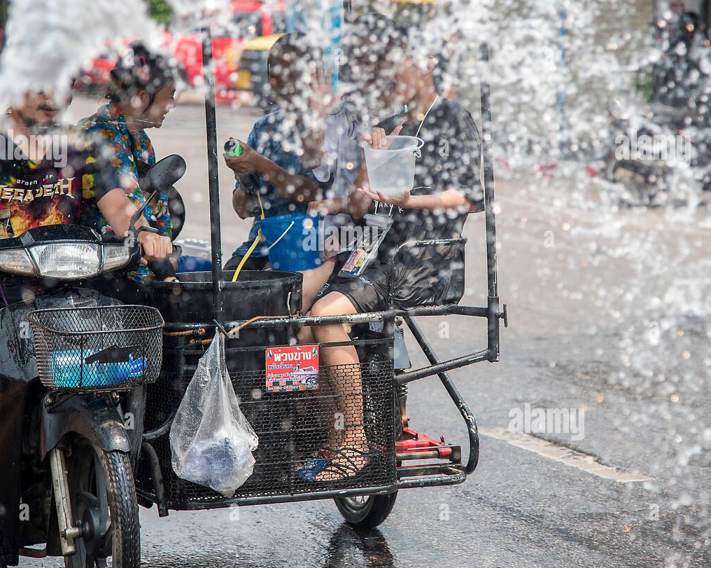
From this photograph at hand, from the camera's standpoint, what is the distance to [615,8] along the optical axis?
35.4 m

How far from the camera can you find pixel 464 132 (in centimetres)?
880

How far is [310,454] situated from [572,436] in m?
3.98

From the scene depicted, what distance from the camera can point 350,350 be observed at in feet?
25.8

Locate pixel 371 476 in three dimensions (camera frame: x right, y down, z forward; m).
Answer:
(0.05, 0.64, 7.78)

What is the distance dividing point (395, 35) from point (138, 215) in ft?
6.11

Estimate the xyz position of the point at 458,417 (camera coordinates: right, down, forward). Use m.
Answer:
(0.52, 0.68, 11.92)

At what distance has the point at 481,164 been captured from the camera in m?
8.95

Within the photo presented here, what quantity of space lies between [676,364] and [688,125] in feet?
45.1

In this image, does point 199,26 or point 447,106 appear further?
point 447,106

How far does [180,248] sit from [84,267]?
69.1 inches

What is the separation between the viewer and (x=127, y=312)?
22.3 ft

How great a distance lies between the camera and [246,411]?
7379 mm

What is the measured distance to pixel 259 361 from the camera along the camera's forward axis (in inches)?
292

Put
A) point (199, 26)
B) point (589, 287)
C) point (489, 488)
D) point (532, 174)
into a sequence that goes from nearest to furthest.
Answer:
1. point (199, 26)
2. point (489, 488)
3. point (589, 287)
4. point (532, 174)

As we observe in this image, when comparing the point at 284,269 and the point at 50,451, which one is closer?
the point at 50,451

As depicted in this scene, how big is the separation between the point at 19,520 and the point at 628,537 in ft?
8.39

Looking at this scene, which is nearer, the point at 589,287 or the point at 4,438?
the point at 4,438

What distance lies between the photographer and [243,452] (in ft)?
23.5

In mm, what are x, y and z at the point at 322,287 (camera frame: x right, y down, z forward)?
(-120, 13, 8476)

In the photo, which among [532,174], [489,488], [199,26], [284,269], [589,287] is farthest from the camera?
[532,174]

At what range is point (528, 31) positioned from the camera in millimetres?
40718

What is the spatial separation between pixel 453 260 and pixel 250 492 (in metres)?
1.62
